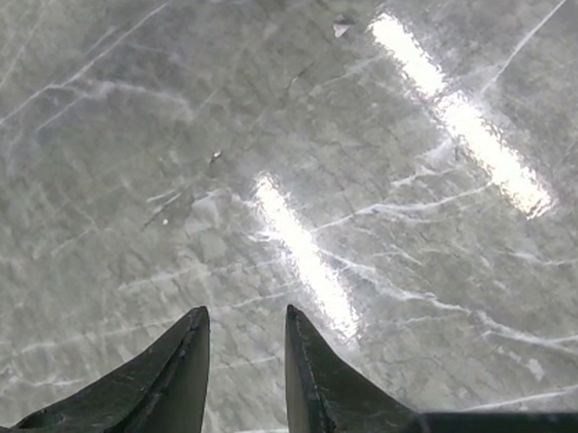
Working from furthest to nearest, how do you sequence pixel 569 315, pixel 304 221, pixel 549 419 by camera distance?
pixel 304 221
pixel 569 315
pixel 549 419

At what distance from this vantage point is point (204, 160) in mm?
345

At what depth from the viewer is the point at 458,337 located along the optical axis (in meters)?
0.256

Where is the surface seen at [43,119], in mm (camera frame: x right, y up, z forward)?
(-197, 78, 432)

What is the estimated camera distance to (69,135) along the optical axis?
0.414 meters

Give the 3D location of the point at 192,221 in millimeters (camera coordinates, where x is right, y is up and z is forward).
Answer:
(-61, -3, 343)

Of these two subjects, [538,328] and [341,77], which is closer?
[538,328]

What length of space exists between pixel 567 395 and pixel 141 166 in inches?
11.20

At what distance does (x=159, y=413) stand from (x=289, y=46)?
0.914 ft

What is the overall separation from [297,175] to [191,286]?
97mm

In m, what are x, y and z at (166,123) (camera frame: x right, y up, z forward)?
(-0.083, 0.062, 0.366)

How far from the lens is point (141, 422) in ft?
0.240

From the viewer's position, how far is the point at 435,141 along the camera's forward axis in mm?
276

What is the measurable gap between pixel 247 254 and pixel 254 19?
145 mm

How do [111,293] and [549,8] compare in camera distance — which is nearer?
[549,8]

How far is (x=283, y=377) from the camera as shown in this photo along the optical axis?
0.297m

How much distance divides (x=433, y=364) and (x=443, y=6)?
179 mm

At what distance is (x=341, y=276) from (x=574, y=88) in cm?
13.8

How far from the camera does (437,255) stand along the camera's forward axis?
26.7cm

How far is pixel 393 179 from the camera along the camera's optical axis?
28.3 cm

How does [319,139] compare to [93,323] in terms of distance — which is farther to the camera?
[93,323]

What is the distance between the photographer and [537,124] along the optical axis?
0.254 m

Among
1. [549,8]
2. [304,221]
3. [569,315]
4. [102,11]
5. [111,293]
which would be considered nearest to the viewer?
[569,315]
